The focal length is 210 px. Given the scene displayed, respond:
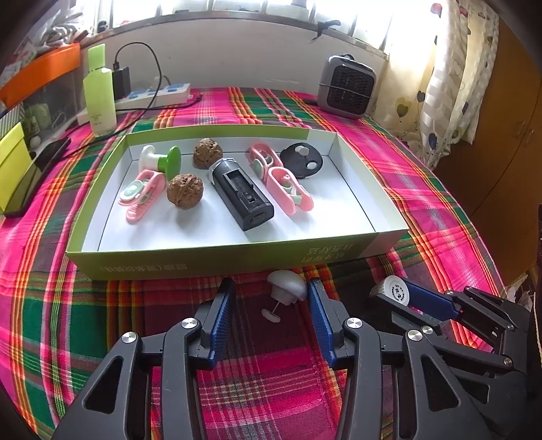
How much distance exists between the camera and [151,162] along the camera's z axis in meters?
0.155

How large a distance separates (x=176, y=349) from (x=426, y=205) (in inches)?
12.06

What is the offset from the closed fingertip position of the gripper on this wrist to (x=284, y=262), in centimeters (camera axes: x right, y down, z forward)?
(0.9, -1.4, 0.1)

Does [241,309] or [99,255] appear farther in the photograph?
[241,309]

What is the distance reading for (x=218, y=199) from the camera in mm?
172

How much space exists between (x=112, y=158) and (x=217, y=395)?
20.2 centimetres

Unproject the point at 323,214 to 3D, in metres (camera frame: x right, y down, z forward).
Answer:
(0.047, -0.014, 0.181)

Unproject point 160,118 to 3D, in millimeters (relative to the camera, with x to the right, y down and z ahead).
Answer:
(-176, -178, 264)

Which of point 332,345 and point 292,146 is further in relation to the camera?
point 292,146

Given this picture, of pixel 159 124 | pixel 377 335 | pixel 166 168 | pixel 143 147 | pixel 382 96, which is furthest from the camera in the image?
pixel 382 96

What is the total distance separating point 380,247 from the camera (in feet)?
0.498

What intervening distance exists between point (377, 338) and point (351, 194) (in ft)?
0.548

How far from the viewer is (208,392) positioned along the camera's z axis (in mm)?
87

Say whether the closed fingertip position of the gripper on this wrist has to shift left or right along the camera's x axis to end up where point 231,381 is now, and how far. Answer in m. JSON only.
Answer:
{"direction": "left", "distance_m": 0.022}

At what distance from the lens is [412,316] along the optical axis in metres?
0.095

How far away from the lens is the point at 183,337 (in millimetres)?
68

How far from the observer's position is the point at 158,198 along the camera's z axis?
16.2 centimetres

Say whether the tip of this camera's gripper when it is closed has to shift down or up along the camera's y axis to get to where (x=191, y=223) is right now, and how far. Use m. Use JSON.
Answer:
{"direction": "up", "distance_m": 0.040}

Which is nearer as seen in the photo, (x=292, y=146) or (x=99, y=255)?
(x=99, y=255)

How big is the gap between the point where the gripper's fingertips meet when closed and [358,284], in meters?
0.068

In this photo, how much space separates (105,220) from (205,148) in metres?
0.111

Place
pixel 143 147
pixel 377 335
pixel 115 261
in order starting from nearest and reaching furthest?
pixel 377 335 < pixel 115 261 < pixel 143 147

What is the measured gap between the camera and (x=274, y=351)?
10.8cm

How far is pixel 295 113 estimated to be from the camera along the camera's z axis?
0.343 meters

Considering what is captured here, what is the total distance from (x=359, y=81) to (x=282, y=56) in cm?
26.3

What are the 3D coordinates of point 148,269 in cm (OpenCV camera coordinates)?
(-7.3, 2.4, 10.8)

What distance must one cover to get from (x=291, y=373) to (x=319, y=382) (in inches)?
0.73
